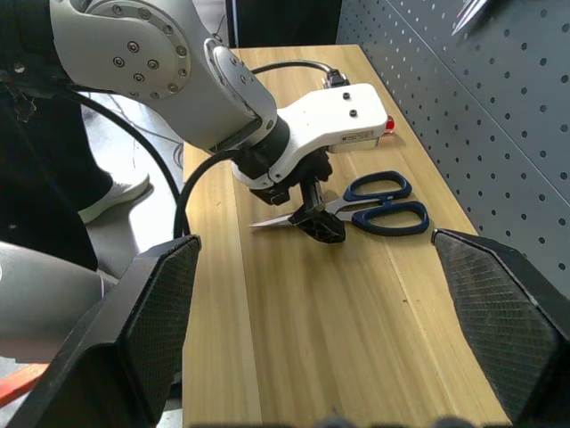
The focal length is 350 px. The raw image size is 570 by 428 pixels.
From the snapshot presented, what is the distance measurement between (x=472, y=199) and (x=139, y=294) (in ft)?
1.17

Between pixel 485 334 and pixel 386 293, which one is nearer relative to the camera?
pixel 485 334

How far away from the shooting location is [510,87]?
28.5cm

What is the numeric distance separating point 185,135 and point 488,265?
20.0cm

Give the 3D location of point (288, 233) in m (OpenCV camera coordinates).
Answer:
(0.008, 0.017, 0.341)

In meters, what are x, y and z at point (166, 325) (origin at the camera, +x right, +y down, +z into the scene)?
(-0.025, 0.024, 0.077)

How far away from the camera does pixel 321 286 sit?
12.01 inches

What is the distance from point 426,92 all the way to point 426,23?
0.242 ft

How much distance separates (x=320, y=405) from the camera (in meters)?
0.25

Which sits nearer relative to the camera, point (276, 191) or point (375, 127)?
point (375, 127)

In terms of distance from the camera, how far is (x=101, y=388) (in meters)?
0.06

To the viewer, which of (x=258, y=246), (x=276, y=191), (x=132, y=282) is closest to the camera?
(x=132, y=282)

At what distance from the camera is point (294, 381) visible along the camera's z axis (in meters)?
0.26

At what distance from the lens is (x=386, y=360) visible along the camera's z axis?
267 millimetres

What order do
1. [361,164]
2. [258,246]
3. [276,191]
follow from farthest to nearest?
[361,164] → [258,246] → [276,191]

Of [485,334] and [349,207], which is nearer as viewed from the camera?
[485,334]

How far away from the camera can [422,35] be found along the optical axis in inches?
15.84

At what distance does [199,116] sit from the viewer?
21.9cm

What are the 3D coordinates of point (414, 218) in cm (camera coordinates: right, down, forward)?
(13.7, 0.3, 35.8)

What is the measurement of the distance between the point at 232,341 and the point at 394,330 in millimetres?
129

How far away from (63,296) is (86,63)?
22.7 centimetres

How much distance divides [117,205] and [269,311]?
108.6 cm

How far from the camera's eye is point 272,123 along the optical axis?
0.794 feet
